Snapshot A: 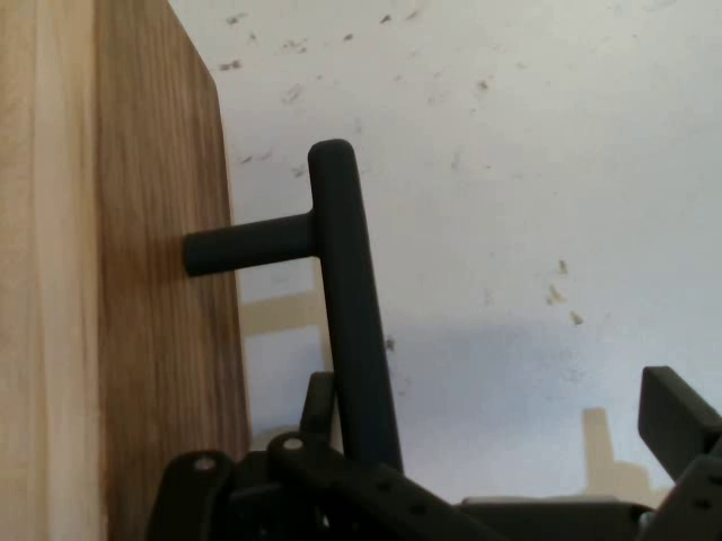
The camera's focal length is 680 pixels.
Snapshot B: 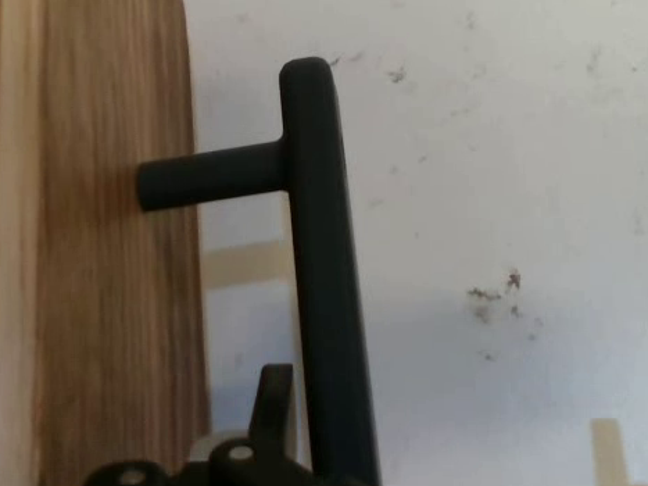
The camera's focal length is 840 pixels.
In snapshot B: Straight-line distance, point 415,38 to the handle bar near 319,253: 0.127 m.
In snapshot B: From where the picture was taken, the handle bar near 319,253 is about 0.204 m away.
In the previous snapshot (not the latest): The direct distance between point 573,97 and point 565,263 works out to 0.071 m.
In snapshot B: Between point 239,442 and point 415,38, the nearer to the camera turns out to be point 239,442.
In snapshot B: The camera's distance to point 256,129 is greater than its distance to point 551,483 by 0.058 m.
